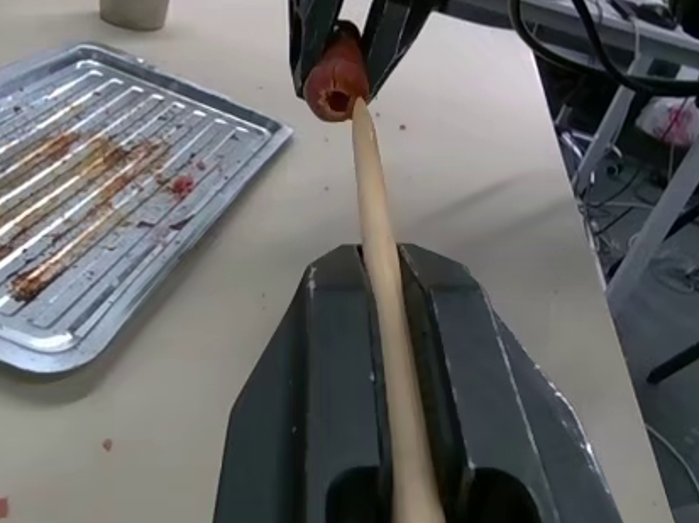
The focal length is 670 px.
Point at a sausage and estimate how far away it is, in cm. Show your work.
Position in the image: (334, 87)
Endpoints: (318, 61), (368, 90)
Apparent size = sqrt((368 - 318)**2 + (90 - 61)**2) = 58 px
True size ~ 1.5 cm
Depth = focal length * true size / apparent size = 670 * 1.5 / 58 = 17.3 cm
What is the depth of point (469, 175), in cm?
40.8
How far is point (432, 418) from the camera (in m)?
0.067
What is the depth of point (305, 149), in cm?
38.0
